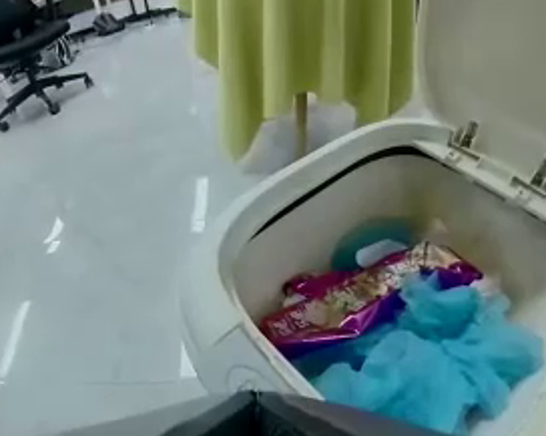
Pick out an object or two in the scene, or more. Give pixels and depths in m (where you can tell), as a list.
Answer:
- trash bin (221, 270)
- purple wrapper (342, 308): 0.232 m

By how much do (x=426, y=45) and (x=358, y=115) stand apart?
614 millimetres

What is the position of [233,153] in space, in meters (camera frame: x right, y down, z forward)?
(-0.115, -0.192, 0.888)

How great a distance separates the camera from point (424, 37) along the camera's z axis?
214 mm

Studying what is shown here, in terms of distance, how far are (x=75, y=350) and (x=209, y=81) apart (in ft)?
4.683

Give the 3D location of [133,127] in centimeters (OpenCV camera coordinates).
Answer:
(-59.8, -40.0, 122.3)

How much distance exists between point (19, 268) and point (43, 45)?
1280 millimetres

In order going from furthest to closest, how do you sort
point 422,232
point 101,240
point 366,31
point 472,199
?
point 101,240
point 366,31
point 422,232
point 472,199

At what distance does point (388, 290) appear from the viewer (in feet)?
0.754

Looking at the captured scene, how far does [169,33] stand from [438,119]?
3.241 metres

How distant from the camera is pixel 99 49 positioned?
103.77 inches

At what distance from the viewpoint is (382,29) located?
654mm

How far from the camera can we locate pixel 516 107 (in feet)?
0.602

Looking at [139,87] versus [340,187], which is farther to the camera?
[139,87]

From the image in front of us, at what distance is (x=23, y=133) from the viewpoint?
135.3cm

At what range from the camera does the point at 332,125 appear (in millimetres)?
1091

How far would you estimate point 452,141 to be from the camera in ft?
0.741

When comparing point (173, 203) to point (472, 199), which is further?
point (173, 203)
